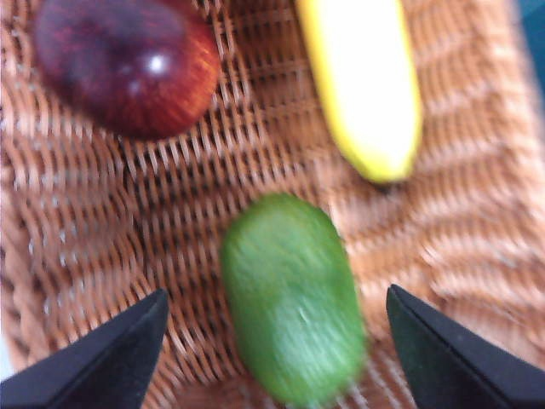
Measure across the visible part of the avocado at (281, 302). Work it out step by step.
Actual size ≈ 4.7 cm
Endpoints: (232, 314), (354, 286)
Size in pixels = √((354 - 232)² + (314 - 286)²) = 125 px
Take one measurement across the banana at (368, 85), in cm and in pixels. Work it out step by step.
Actual size ≈ 3.9 cm
Endpoints: (319, 97), (415, 74)
Size in pixels = √((415 - 319)² + (97 - 74)²) = 99 px
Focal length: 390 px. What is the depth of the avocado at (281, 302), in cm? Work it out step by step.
Depth = focal length · actual size / size in pixels = 390 · 4.7 / 125 = 14.7 cm
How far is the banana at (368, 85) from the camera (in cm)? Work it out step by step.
Depth = focal length · actual size / size in pixels = 390 · 3.9 / 99 = 15.4 cm
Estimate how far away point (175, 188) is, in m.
0.19
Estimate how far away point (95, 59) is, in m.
0.13
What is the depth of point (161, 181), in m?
0.19
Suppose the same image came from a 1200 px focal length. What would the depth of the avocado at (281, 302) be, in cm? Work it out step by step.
Depth = focal length · actual size / size in pixels = 1200 · 4.7 / 125 = 45.1 cm
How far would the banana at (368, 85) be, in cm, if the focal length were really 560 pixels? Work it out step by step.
Depth = focal length · actual size / size in pixels = 560 · 3.9 / 99 = 22.1 cm
